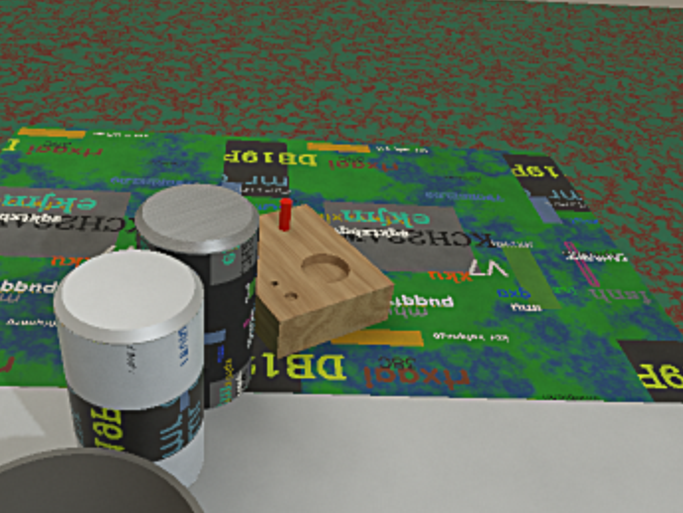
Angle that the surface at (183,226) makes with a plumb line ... 90 degrees
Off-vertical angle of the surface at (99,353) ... 0 degrees
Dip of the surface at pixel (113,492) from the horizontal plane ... 70 degrees
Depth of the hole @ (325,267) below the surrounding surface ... 0.8 cm
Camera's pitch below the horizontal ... 35 degrees
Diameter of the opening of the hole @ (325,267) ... 3.4 cm
